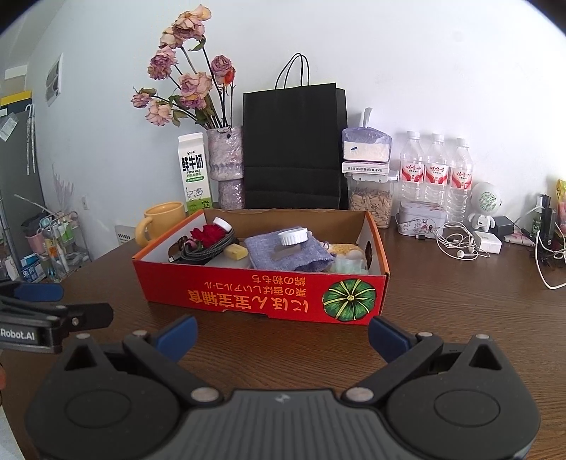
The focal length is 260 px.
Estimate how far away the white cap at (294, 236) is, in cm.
36.2
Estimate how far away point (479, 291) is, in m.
0.329
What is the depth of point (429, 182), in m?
0.537
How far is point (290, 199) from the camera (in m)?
0.646
